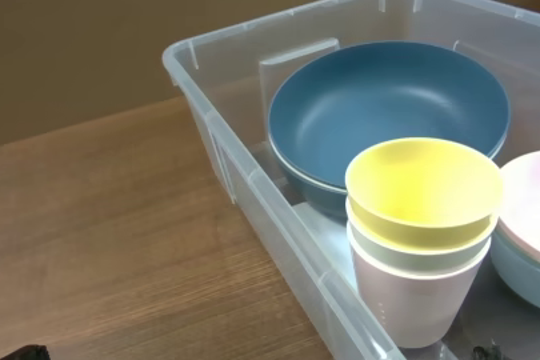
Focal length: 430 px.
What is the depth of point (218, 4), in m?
0.570
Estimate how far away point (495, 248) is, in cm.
27.7
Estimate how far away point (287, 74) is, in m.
0.441
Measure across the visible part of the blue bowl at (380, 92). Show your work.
Real size: about 19.8 cm
Edges: (270, 133), (501, 85)
Size in the image = sqrt((501 - 270)^2 + (133 - 85)^2) = 236 px
